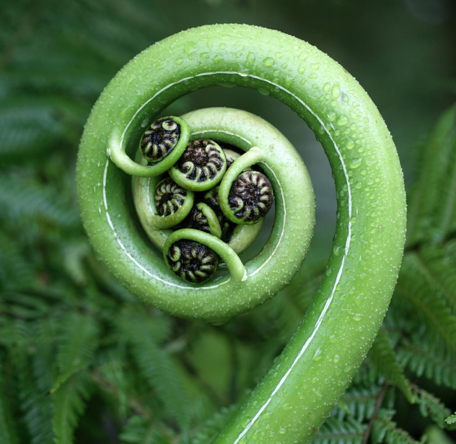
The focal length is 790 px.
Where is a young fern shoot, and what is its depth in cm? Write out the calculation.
Pixel: (246, 203)
Edge pixels: (170, 37), (339, 394)
Size in pixels = √((339 − 170)² + (394 − 37)²) = 395 px
True size ≈ 7.0 cm
Depth = focal length × true size ÷ size in pixels = 790 × 7.0 ÷ 395 = 14.0 cm
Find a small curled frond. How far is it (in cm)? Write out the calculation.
Pixel: (153, 148)
Edge pixels: (118, 167), (189, 129)
Size in pixels = √((189 − 118)² + (167 − 129)²) = 81 px
True size ≈ 1.4 cm
Depth = focal length × true size ÷ size in pixels = 790 × 1.4 ÷ 81 = 13.7 cm
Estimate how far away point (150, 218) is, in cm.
14.5
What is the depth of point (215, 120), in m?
0.14
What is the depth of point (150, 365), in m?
0.20
